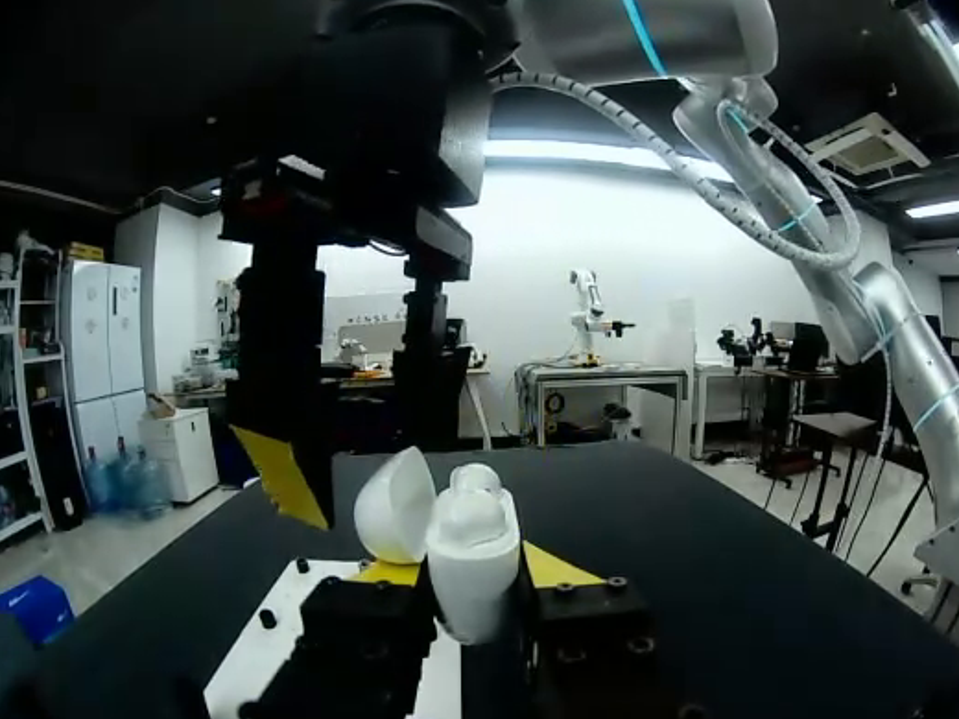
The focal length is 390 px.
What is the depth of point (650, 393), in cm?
292.2
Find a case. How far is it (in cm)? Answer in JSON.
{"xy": [473, 561], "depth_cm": 8.3}
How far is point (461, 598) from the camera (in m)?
0.086
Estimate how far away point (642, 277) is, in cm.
299.5
